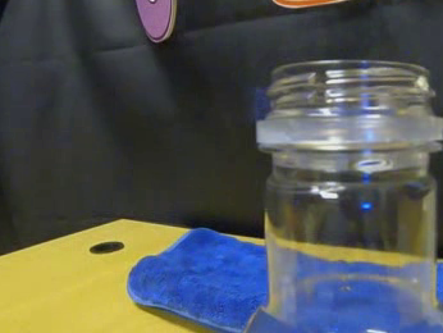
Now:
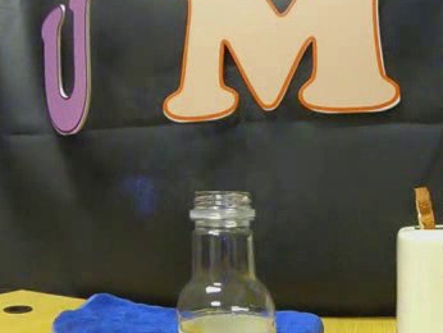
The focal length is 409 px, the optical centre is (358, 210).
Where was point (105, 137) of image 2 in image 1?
[204, 38]
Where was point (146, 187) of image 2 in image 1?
[258, 92]
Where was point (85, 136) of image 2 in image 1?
[180, 40]
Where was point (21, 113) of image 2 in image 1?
[110, 28]
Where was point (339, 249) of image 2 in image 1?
out of view
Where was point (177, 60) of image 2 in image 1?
out of view
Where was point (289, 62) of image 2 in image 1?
out of view
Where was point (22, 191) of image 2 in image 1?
[115, 114]
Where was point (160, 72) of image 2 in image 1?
out of view
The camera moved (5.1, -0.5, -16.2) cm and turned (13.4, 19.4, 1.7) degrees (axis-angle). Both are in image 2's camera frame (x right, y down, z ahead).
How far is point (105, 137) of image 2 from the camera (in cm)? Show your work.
Match in image 1: (204, 38)
Lens distortion: too large to triangulate
Estimated depth ≈ 64.5 cm
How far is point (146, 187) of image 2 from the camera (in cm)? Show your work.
Match in image 1: (258, 92)
Lens distortion: too large to triangulate
Estimated depth ≈ 64.5 cm
